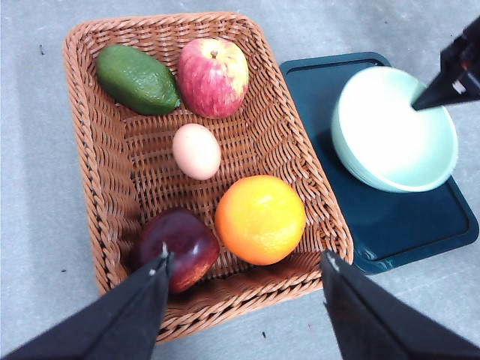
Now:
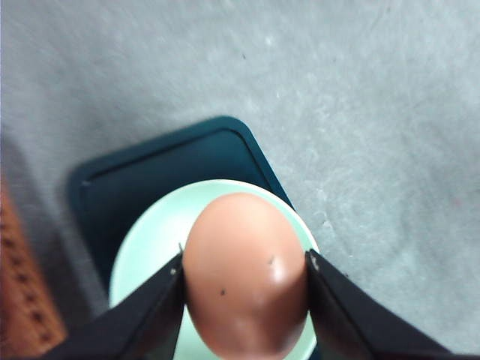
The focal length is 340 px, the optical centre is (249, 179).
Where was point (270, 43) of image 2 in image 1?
[404, 18]
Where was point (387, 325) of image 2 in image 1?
on the gripper
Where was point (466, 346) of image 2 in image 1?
out of view
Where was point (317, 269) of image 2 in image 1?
on the gripper
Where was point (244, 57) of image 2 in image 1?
[386, 22]
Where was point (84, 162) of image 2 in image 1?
[284, 61]
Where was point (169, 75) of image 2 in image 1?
[336, 24]
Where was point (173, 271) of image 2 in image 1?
on the gripper
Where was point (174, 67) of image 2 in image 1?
[339, 20]
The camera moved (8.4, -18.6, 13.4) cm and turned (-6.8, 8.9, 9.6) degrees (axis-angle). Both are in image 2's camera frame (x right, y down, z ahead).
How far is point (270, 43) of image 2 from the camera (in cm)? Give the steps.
Same point in image 1: (404, 18)
Lens distortion: small
With the camera's turn undone = (404, 18) rotated by (6.8, -8.9, -9.6) degrees = (320, -45)
Parallax in y = -45 - 43 = -88 px
Pixels from centre = -45 - 179 = -224 px
Depth = (focal length · move down - pixels from centre · move ahead) / parallax = (340 · (-18.6) - (-224) · 13.4) / (-88) = (-6324 - (-3001.6)) / (-88) = -3322.4 / (-88) = 37.8 cm
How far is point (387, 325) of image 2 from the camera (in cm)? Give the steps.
Same point in image 1: it moves with the camera, so can't triangulate
Depth by eye ≈ 7.9 cm
